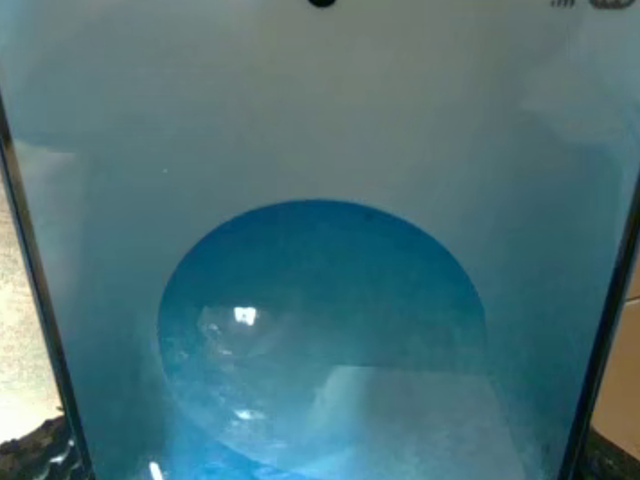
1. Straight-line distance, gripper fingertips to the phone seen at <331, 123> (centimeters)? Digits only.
5.6
